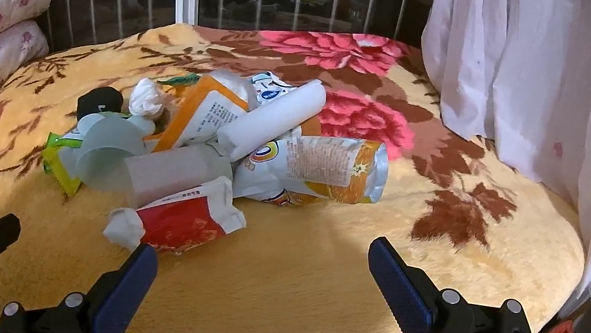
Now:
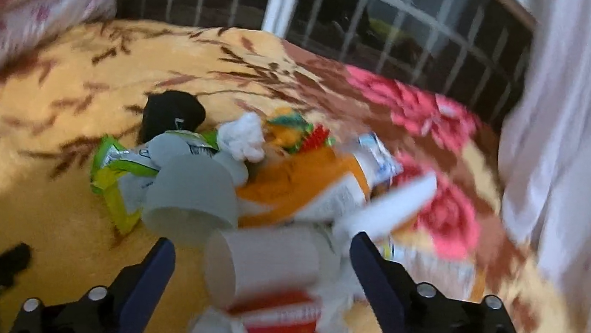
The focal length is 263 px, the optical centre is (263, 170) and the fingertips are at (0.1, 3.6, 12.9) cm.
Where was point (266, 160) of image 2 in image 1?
[168, 113]
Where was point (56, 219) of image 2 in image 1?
[23, 202]
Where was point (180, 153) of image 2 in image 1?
[98, 120]
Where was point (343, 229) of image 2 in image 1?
[223, 135]
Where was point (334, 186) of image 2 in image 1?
[205, 106]
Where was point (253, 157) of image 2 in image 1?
[153, 111]
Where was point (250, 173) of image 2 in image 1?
[159, 126]
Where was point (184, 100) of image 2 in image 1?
[105, 92]
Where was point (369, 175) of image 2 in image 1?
[240, 92]
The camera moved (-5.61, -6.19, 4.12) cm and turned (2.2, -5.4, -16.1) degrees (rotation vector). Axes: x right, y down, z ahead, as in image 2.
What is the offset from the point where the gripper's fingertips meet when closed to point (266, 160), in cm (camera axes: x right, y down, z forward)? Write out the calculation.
Same point in image 1: (168, 113)
Lens distortion: too large to triangulate
Estimated depth ≈ 22.6 cm
Right of the camera = (x − centre x) × depth ÷ focal length = (266 − 263) × 22.6 ÷ 263 = 0.3 cm
Down from the camera = (y − centre y) × depth ÷ focal length = (160 − 170) × 22.6 ÷ 263 = -0.9 cm
From the fingertips = (right, down, depth) − fingertips = (0.3, -0.9, 22.6) − (0.1, 3.6, 12.9) = (0.2, -4.5, 9.7) cm
Would the fingertips close on that exact spot? no
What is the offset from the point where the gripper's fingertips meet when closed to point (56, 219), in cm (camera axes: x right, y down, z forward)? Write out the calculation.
Same point in image 1: (23, 202)
Lens distortion: too large to triangulate
Estimated depth ≈ 14.9 cm
Right of the camera ≈ -15.5 cm
Down from the camera ≈ 3.7 cm
From the fingertips = (right, down, depth) − fingertips = (-15.5, 3.7, 14.9) − (0.1, 3.6, 12.9) = (-15.6, 0.1, 2.0) cm
Would the fingertips close on that exact spot? no
